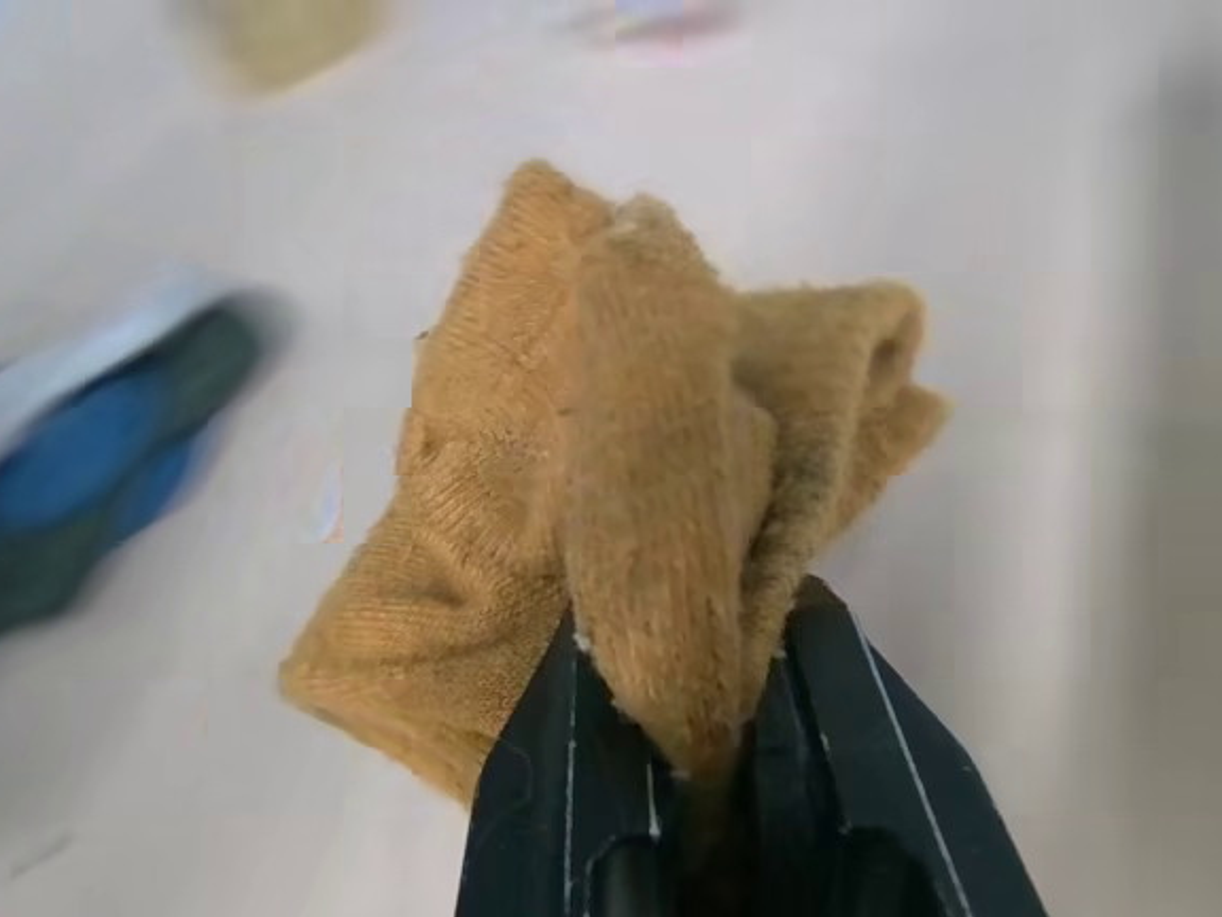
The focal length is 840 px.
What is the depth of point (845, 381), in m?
0.078
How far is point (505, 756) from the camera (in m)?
0.061
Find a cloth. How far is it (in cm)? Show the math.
Pixel: (102, 465)
Opposite edges: (35, 430), (134, 531)
Size in pixels = √((134 − 35)² + (531 − 430)²) = 141 px
Real size ≈ 5.5 cm
Distance = focal length × real size / size in pixels = 840 × 5.5 / 141 = 32.8 cm
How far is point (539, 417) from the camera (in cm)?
10.9
